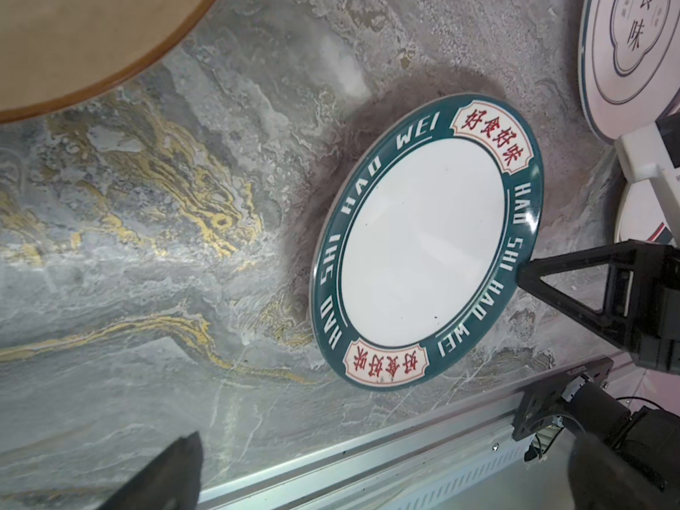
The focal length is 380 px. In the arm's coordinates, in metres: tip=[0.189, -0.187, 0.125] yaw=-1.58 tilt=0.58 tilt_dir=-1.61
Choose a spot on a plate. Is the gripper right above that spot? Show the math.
Plate: pixel (428, 234)
Going straight down, the gripper lands at: (244, 251)
Error right in the image: about 0.110 m
Error up in the image: about -0.020 m (measured parallel to the ground, though from here the point appears above the landing spot)
Image right, in the arm's axes = (cos(yaw), sin(yaw)) = (cos(-1.58), sin(-1.58)) = (-0.009, -1.000)
Image up, in the arm's axes = (-sin(yaw), cos(yaw)) = (1.000, -0.009)
Move = error right * image right + error up * image up = 0.110 * (-0.009, -1.000) + (-0.020) * (1.000, -0.009) = (-0.021, -0.110) m
New position = tip + move = (0.189, -0.187) + (-0.021, -0.110) = (0.168, -0.297) m
Distance to move = sqrt((-0.021)^2 + (-0.110)^2) = 0.112 m
Lined up (within 0.02 m)? 0.112 >= 0.02, so no
